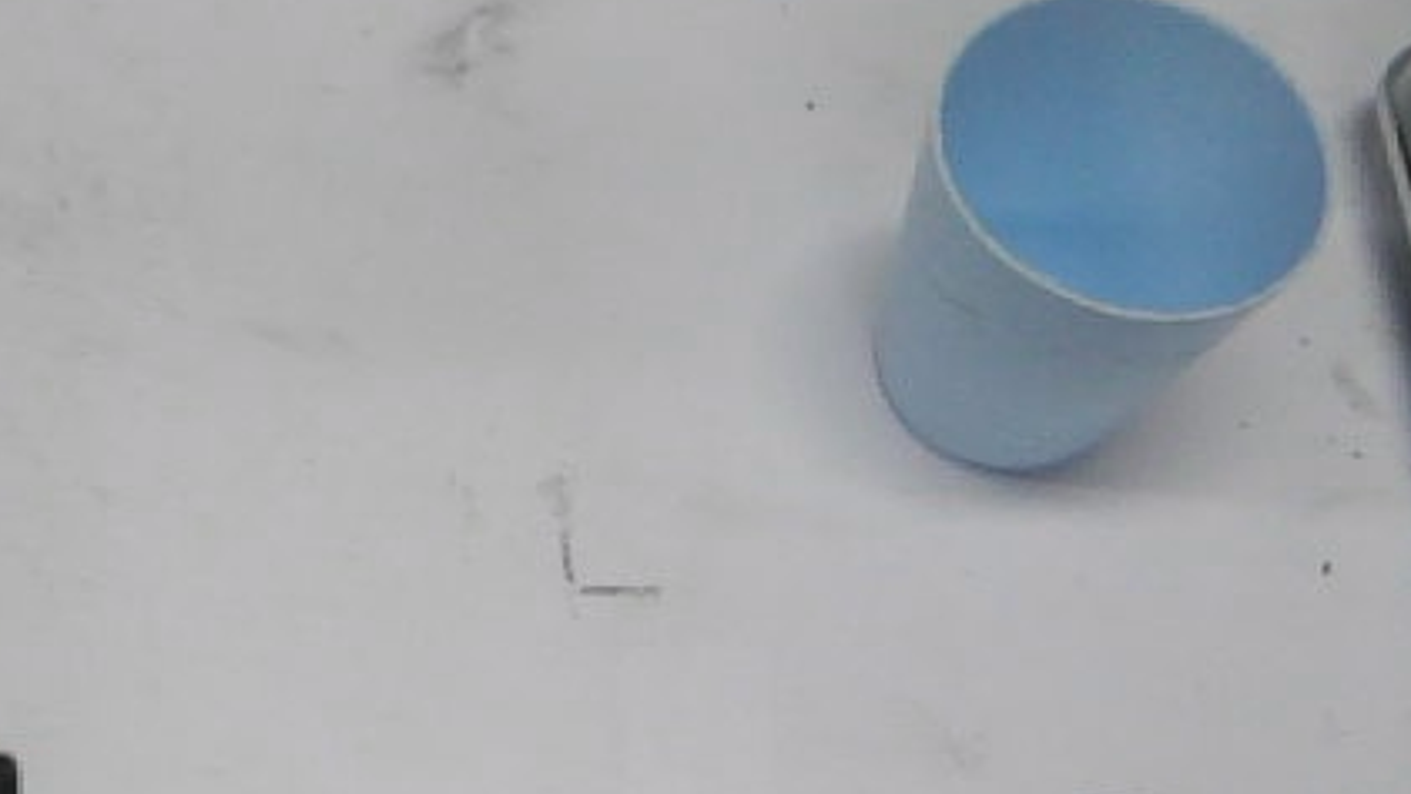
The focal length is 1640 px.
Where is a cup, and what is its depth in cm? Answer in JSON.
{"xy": [1121, 172], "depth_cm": 35.8}
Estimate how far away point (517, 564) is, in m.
0.347
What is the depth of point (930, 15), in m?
0.425
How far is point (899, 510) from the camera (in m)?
0.363
